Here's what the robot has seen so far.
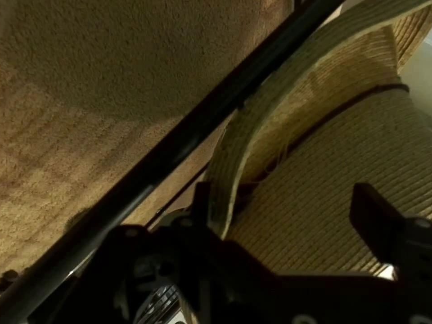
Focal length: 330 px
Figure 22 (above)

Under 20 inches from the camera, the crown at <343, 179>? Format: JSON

{"estimate": true}

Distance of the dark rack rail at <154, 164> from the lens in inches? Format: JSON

{"estimate_in": 5.6}

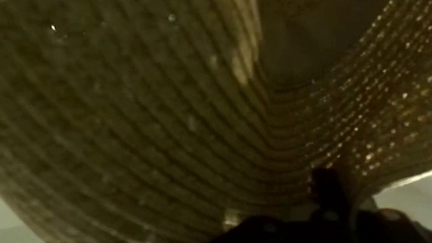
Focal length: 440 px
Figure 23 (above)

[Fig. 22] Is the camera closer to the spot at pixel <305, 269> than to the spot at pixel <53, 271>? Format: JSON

{"estimate": false}

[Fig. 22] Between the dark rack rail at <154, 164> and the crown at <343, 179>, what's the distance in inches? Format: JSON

{"estimate_in": 4.7}

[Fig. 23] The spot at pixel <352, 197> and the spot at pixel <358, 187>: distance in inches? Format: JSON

{"estimate_in": 0.2}

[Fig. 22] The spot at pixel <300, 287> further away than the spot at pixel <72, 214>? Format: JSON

{"estimate": false}

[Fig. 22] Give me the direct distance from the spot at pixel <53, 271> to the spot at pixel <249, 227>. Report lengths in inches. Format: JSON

{"estimate_in": 4.8}

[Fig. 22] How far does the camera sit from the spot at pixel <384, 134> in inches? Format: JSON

{"estimate_in": 8.1}

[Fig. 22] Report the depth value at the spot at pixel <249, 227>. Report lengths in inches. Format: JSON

{"estimate_in": 8.6}

